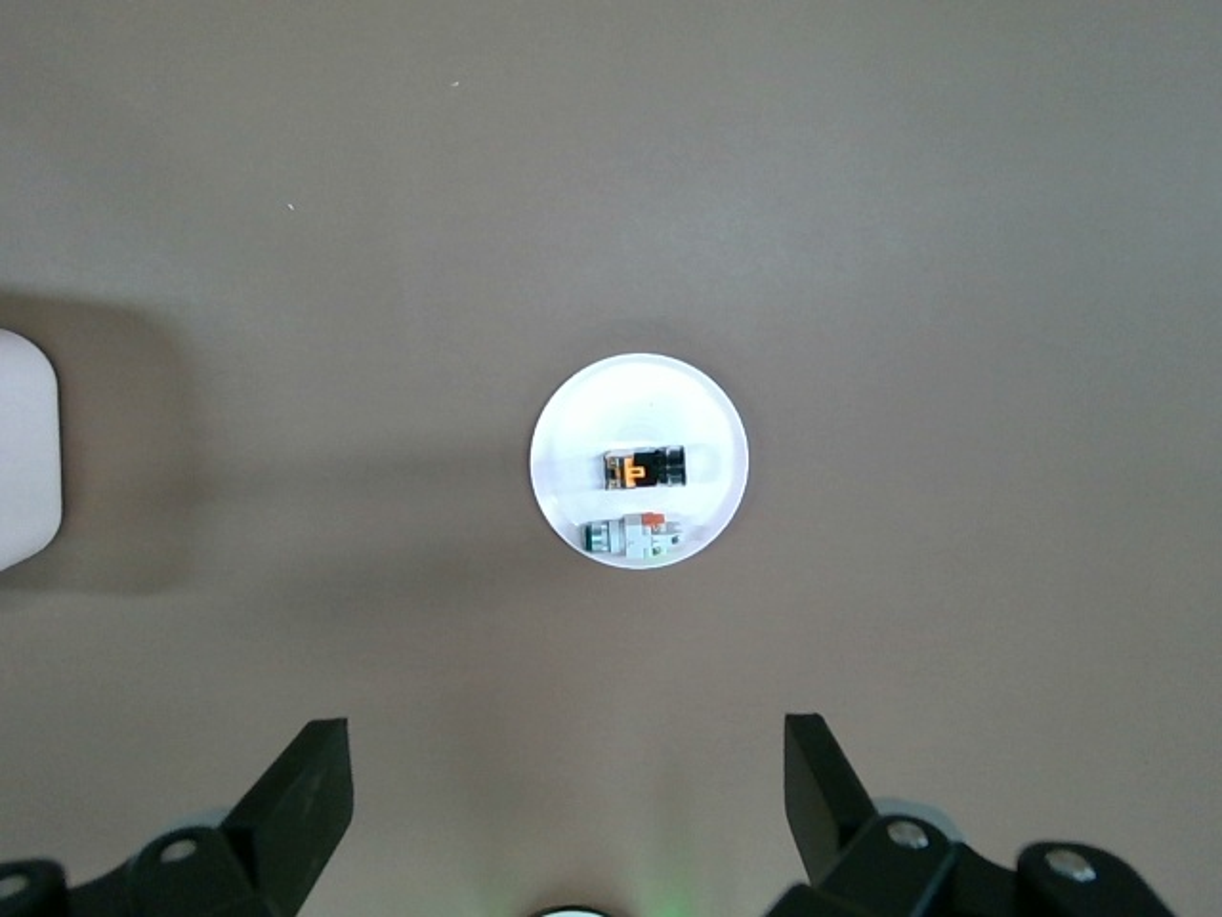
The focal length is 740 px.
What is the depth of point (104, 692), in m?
0.68
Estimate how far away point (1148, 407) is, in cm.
64.0
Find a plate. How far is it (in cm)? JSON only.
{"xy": [634, 400], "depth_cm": 63.3}
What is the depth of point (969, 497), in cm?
65.2
